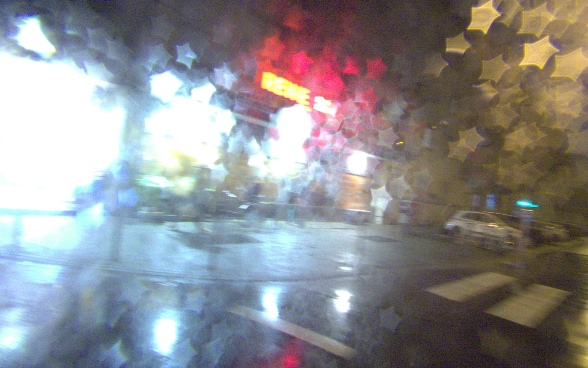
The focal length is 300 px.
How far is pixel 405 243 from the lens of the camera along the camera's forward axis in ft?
37.6

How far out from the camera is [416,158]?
18.4 metres

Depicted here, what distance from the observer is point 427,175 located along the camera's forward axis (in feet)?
70.1

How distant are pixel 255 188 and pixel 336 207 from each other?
234 inches

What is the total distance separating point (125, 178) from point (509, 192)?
3962 cm

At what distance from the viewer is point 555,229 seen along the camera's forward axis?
25.7m

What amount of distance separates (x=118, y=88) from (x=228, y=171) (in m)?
3.94

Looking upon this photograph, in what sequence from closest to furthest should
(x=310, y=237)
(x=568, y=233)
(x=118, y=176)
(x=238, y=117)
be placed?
(x=118, y=176)
(x=310, y=237)
(x=238, y=117)
(x=568, y=233)

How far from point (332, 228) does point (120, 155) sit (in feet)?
25.5

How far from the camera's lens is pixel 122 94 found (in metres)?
8.31

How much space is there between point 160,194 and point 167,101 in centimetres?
266

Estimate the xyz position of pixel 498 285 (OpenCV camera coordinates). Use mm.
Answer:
(4542, 2002, 6756)

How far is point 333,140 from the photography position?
11662mm

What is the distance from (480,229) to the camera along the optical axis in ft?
53.9

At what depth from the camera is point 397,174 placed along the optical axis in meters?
18.6

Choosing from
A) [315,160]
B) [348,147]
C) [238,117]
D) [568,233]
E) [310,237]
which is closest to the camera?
[310,237]

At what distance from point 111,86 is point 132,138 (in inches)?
60.5

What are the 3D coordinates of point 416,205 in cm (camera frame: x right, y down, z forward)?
(780, 82, 1936)

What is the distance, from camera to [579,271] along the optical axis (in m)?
10.5

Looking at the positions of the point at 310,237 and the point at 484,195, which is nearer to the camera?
the point at 310,237

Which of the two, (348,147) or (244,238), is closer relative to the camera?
(244,238)

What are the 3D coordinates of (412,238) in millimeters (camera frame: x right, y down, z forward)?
(5000, 1905, 12847)

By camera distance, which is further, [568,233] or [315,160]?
[568,233]
